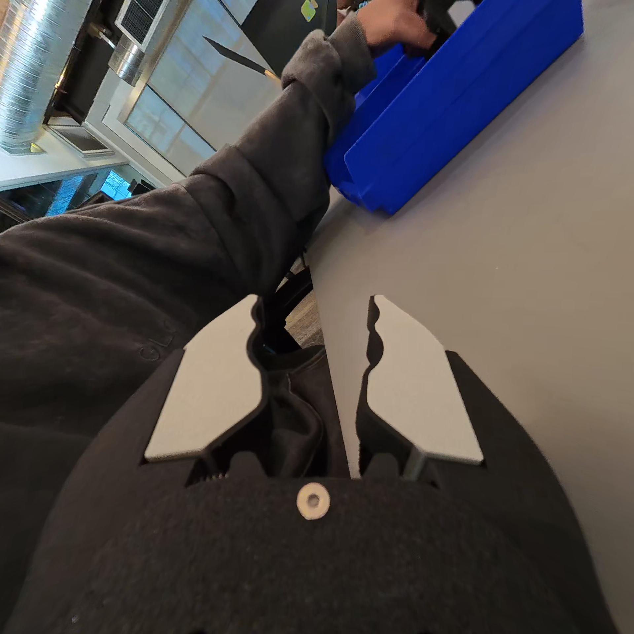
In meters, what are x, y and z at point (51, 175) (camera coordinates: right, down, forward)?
(-2.910, -1.552, 2.917)

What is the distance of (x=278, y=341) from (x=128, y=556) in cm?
52.7

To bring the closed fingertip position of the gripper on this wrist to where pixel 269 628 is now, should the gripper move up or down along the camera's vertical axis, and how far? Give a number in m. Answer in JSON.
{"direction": "down", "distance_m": 0.052}

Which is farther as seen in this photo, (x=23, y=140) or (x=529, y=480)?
(x=23, y=140)

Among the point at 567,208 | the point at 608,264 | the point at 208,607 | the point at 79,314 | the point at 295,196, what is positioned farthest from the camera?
the point at 295,196

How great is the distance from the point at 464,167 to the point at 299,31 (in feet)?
12.945

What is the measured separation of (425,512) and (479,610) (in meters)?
0.012

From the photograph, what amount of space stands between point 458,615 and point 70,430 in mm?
303

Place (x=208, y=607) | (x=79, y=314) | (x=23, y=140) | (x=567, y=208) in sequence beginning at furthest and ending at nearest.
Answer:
(x=23, y=140)
(x=79, y=314)
(x=567, y=208)
(x=208, y=607)

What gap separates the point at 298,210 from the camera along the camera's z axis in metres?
0.420

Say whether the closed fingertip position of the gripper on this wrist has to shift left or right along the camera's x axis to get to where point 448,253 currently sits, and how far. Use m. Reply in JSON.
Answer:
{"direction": "right", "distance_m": 0.121}

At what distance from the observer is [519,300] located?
0.563ft

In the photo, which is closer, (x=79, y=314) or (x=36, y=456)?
(x=36, y=456)

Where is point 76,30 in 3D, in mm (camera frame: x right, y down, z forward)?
(-2209, -2637, 2445)

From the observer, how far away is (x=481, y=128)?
0.323 metres

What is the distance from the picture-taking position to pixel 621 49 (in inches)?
9.29

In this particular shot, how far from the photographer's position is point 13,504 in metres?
0.180

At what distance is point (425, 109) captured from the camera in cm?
29.8

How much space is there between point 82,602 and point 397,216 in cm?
38.9

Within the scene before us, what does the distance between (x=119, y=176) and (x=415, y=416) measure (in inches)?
225.24

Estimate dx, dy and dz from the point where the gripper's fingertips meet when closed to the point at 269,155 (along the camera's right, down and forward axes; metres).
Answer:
(-0.065, -0.213, 0.223)

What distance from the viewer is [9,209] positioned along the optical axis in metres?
1.223

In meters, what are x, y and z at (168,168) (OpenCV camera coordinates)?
(-2.521, -2.527, 4.518)

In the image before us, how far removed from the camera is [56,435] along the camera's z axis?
21.5 cm

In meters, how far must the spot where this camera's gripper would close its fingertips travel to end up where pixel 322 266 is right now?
0.305

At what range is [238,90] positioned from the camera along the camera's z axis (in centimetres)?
404.5

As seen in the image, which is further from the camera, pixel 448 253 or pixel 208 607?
pixel 448 253
